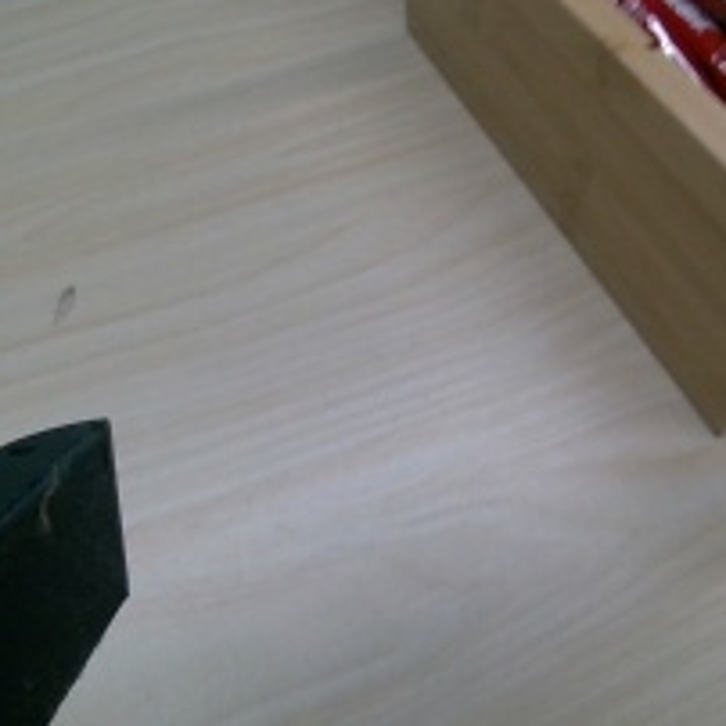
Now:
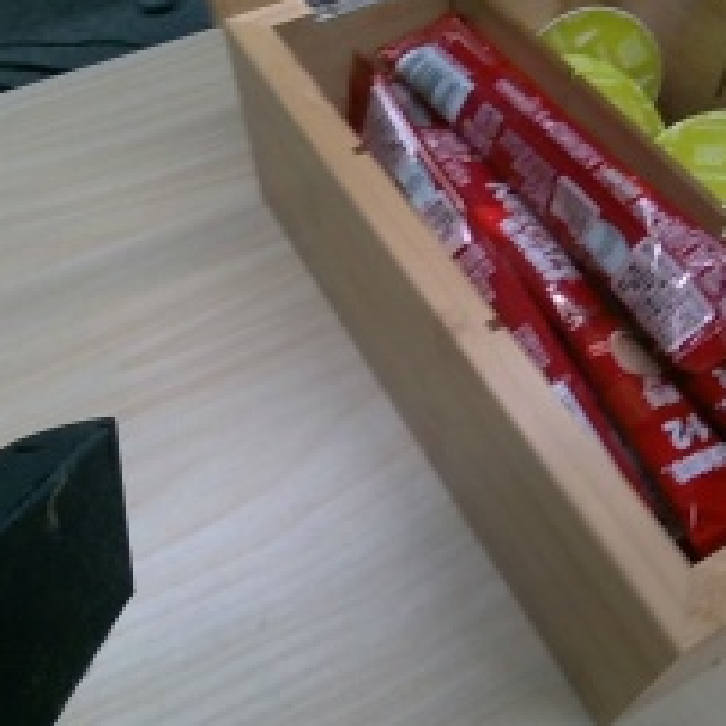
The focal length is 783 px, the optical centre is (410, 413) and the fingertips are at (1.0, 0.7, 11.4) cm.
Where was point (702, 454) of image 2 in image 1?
out of view
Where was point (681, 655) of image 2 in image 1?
out of view
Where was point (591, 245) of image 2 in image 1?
out of view
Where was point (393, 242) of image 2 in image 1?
out of view
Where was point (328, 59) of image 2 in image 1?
out of view
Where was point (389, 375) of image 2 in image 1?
[527, 157]
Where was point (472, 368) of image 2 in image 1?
[634, 78]
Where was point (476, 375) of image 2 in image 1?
[637, 84]
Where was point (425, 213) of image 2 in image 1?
out of view
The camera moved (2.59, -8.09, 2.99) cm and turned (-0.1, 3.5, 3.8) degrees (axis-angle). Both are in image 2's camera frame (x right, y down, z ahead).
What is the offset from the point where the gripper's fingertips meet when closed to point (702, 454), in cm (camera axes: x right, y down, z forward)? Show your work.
Match in image 1: out of view, so can't triangulate
Depth by eye ≈ 17.5 cm
Right of the camera = (x - centre x) · depth / focal length = (702 - 410) · 17.5 / 783 = 6.5 cm
Down from the camera = (y - centre y) · depth / focal length = (454 - 413) · 17.5 / 783 = 0.9 cm
Offset = (right, down, depth) - fingertips = (6.5, 0.9, 17.5) - (1.0, 0.7, 11.4) = (5.5, 0.2, 6.1) cm
If I closed now, would that point be between the fingertips? no
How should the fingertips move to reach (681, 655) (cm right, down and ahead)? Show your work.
Match in image 1: out of view, so can't triangulate
Depth by eye ≈ 14.1 cm
Right of the camera = (x - centre x) · depth / focal length = (681 - 410) · 14.1 / 783 = 4.9 cm
Down from the camera = (y - centre y) · depth / focal length = (655 - 413) · 14.1 / 783 = 4.4 cm
Offset = (right, down, depth) - fingertips = (4.9, 4.4, 14.1) - (1.0, 0.7, 11.4) = (3.9, 3.7, 2.7) cm
If I closed now, would that point be between the fingertips? no
